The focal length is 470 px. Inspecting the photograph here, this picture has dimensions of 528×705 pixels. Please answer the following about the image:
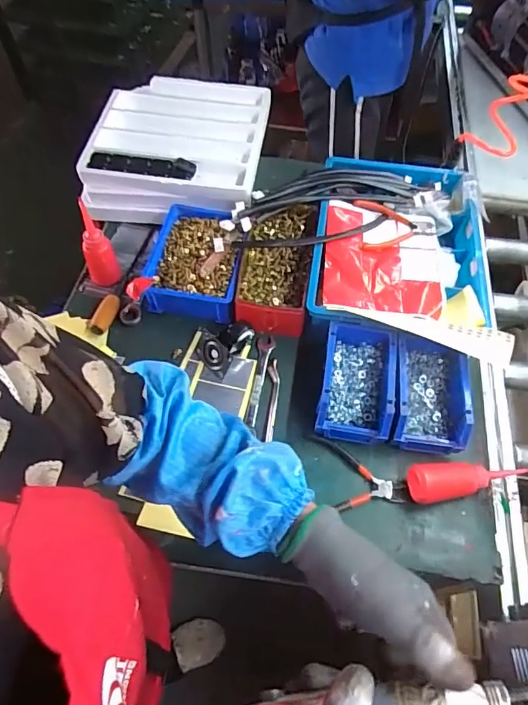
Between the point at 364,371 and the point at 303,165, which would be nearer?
the point at 364,371

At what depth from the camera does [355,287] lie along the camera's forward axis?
2.400 feet

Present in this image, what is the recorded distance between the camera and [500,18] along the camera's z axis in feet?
3.802

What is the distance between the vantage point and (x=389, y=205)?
0.836m

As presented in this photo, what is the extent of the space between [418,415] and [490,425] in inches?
5.40

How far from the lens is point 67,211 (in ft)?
6.451

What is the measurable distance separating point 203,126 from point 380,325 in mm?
543

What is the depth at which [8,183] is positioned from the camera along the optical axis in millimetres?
1923

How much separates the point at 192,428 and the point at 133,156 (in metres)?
0.633

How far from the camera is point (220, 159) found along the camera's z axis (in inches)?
33.72

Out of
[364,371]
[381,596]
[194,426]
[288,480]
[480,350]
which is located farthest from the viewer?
[364,371]

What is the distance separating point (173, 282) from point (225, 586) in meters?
0.889

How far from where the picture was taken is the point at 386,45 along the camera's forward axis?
39.11 inches

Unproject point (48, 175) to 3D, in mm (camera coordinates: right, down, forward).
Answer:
(-862, -711, 1901)

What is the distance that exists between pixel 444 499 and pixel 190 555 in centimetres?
59.6

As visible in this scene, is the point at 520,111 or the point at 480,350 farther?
the point at 520,111

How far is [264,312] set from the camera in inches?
28.66

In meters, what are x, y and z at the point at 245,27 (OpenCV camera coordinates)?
(-0.075, -1.346, 1.909)

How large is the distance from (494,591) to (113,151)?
909mm

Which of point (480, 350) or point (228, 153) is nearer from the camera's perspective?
point (480, 350)

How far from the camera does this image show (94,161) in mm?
837

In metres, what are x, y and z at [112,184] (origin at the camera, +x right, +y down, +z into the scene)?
(-0.268, -0.299, 0.838)

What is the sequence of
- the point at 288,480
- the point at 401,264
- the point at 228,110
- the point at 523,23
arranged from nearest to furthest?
the point at 288,480 → the point at 401,264 → the point at 228,110 → the point at 523,23
